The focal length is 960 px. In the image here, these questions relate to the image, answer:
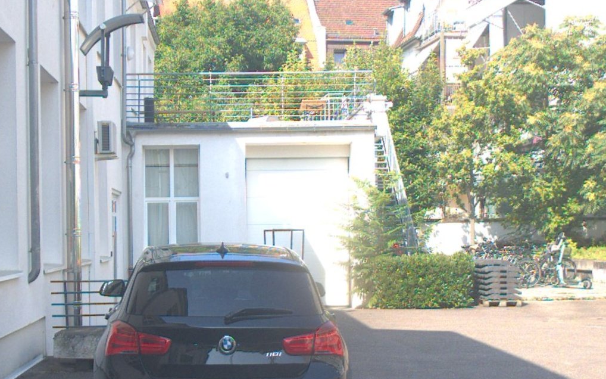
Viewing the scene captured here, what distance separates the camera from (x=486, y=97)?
29.5m

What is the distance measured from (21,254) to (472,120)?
67.7ft

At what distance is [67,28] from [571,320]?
10.1m

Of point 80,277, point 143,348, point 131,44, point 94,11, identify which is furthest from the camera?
point 131,44

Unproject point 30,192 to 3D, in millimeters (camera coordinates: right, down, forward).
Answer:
(-3106, 25, 10777)

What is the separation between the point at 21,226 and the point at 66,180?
3.14 metres

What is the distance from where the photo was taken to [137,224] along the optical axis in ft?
71.4

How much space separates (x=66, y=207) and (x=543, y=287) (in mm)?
14845

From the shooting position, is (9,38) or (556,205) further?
(556,205)

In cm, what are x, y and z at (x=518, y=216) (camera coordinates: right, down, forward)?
(686, 81, 3139)

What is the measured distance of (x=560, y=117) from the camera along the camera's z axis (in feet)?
96.4

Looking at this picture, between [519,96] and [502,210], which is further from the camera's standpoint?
[502,210]

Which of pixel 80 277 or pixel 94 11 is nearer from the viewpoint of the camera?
pixel 80 277

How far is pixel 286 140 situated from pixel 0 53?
40.1ft

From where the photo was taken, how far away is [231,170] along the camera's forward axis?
22.0 metres

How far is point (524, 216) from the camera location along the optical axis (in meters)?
31.5

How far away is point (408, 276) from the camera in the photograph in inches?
803

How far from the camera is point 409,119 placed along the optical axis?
3447 centimetres

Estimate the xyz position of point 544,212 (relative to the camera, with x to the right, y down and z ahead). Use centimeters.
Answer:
(740, 69, 3025)

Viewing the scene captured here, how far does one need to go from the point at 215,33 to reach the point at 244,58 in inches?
88.9

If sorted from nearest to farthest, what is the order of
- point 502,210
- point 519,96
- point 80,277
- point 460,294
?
point 80,277, point 460,294, point 519,96, point 502,210

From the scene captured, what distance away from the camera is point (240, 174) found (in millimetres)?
22018

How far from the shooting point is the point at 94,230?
1577 cm
